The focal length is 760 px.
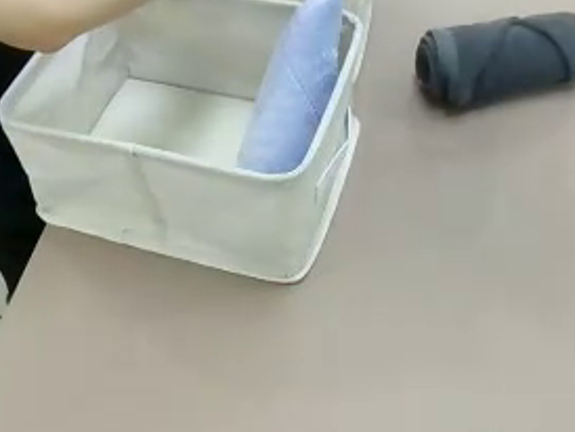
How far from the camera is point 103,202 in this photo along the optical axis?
66.7 centimetres

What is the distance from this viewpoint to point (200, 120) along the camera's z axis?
0.794 metres

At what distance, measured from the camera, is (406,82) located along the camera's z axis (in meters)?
0.831

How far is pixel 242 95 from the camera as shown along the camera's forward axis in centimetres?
81.4

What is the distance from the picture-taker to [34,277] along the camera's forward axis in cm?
68.1

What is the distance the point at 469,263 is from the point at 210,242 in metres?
0.237

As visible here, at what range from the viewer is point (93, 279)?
0.682 meters

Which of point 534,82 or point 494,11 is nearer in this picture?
point 534,82

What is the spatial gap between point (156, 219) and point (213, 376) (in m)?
0.146

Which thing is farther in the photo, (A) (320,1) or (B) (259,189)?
(A) (320,1)

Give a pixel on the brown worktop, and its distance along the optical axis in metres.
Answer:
(227, 386), 0.617 metres

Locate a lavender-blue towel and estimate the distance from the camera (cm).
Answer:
(292, 76), 64.5 cm

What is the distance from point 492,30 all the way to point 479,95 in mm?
71

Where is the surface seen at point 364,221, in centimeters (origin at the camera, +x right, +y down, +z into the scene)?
(7.3, 0.4, 71.8)

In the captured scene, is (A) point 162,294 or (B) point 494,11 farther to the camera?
(B) point 494,11

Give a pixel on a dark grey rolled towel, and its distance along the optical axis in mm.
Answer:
(502, 55), 768 mm

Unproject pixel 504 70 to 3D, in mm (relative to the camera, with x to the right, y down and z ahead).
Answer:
(230, -154, 772)

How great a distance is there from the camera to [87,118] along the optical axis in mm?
770

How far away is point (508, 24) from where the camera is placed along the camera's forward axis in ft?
2.564

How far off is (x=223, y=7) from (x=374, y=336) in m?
0.350
